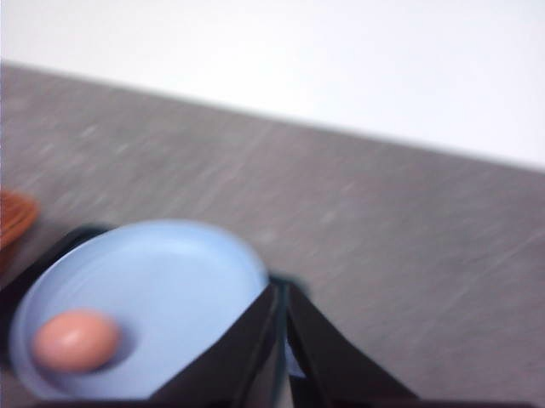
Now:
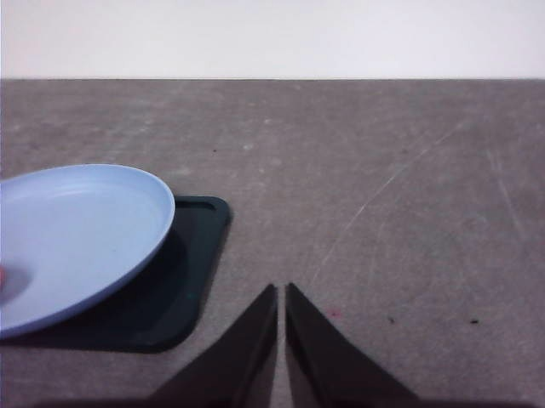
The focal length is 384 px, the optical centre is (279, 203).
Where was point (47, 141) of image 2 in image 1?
[149, 172]
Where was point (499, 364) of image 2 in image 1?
out of view
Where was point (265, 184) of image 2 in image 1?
[343, 268]
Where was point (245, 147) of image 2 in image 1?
[326, 217]
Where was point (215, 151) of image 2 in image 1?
[297, 217]
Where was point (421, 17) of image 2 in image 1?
[517, 107]
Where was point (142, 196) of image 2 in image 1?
[237, 268]
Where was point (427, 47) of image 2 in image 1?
[517, 135]
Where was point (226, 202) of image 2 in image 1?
[308, 284]
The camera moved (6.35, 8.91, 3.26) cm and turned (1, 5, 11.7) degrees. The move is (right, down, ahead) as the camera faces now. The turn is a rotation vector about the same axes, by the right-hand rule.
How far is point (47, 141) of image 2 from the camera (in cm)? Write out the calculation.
Same point in image 1: (149, 172)
Lens distortion: small
Without the rotation = (149, 172) rotated by (-1, -5, -11.7) degrees = (108, 209)
Shift in y = 209 - 141 = 68 px
Pixels from centre = 209 - 203 = 6 px
Depth = (focal length * move down - pixels from centre * move ahead) / shift = (384 * 8.91 - 6 * 3.26) / 68 = (3421.44 - 19.56) / 68 = 3401.88 / 68 = 50.0 cm
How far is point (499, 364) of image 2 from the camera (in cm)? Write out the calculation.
Same point in image 1: out of view, so can't triangulate
Depth ~ 22.8 cm
